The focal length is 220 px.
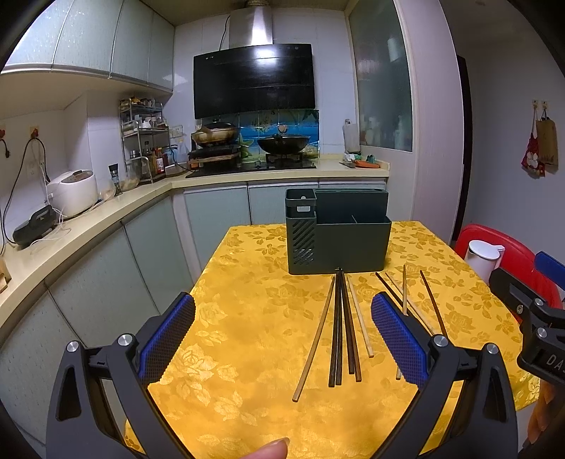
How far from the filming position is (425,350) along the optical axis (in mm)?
61

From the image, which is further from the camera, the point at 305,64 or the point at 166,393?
the point at 305,64

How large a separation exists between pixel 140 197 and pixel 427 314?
3.427 feet

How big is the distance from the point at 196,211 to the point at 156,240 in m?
0.290

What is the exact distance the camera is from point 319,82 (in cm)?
131.3

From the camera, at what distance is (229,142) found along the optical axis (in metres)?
1.236

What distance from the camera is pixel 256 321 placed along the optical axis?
338 millimetres

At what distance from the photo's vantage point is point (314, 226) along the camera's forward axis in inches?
15.84

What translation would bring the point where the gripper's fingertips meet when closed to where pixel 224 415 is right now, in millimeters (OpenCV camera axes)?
(-67, 178, 53)

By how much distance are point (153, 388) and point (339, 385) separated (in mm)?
249

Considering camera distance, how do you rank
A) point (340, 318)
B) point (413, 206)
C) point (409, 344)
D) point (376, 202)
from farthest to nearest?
point (413, 206) → point (376, 202) → point (340, 318) → point (409, 344)

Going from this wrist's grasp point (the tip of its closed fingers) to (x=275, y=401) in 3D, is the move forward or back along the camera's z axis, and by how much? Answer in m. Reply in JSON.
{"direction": "forward", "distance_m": 0.075}

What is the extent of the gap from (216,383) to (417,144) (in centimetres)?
101.8

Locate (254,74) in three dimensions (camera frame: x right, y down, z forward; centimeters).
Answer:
(-18.9, -108.9, 118.1)

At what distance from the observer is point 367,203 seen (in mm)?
419

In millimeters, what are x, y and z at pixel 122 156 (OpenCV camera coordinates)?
(-1024, -505, 1058)

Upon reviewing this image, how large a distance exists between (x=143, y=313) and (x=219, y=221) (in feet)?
2.086

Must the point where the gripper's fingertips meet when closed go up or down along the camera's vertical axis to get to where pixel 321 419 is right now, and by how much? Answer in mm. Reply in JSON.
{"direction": "down", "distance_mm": 175}

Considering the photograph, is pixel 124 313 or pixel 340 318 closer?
pixel 340 318

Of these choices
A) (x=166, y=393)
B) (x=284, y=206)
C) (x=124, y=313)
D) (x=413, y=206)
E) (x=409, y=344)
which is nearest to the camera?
(x=409, y=344)

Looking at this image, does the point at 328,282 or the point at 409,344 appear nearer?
the point at 409,344

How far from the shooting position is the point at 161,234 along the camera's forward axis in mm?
1003

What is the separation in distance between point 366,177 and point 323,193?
0.785 metres

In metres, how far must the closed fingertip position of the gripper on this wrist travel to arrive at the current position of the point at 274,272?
0.339

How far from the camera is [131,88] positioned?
0.878 meters

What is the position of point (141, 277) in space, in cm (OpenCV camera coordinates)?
(-61.0, 18.5, 79.0)

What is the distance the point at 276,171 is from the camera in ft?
3.587
